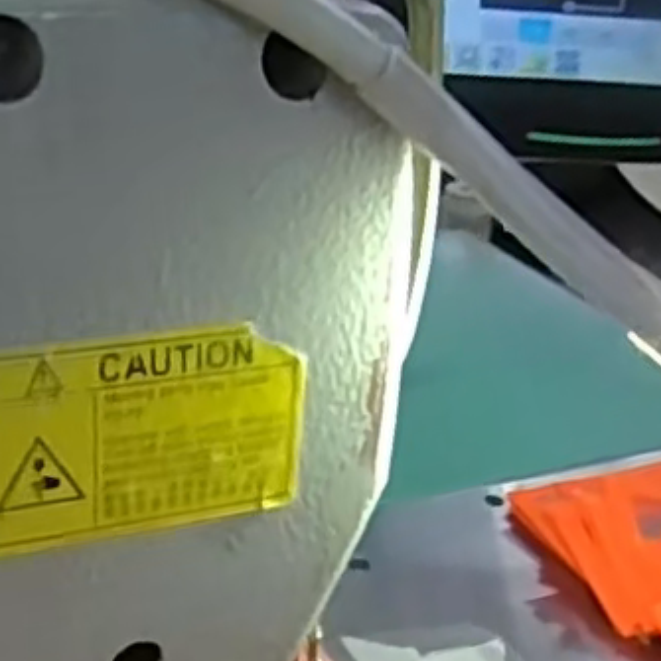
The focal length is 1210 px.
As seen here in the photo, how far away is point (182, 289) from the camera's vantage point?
0.679 ft

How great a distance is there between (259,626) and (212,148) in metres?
0.100

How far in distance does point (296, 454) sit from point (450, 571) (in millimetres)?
567

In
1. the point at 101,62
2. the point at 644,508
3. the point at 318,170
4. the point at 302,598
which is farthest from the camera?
the point at 644,508

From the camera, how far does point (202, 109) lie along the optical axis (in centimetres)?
20.1

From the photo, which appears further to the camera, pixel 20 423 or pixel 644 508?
pixel 644 508

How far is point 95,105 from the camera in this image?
193mm

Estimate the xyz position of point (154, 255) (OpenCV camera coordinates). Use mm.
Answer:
(-29, -12, 203)

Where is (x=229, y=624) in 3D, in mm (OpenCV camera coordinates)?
(-21, 60, 241)

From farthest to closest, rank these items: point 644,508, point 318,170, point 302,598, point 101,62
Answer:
point 644,508
point 302,598
point 318,170
point 101,62

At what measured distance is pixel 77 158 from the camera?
194mm

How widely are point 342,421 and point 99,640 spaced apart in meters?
0.063

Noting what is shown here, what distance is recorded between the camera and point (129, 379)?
207mm

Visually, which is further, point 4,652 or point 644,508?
point 644,508

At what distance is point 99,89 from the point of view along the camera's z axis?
193 millimetres

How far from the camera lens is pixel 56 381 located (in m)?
0.200

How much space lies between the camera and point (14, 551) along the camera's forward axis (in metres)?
0.209

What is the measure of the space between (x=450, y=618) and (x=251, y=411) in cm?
58.1

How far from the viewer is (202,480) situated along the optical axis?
22.1 cm

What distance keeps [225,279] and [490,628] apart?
1.933 feet

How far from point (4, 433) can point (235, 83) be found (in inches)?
2.71

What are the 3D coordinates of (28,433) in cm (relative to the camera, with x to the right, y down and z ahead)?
(-5.0, 1.7, 20.1)

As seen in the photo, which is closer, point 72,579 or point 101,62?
point 101,62
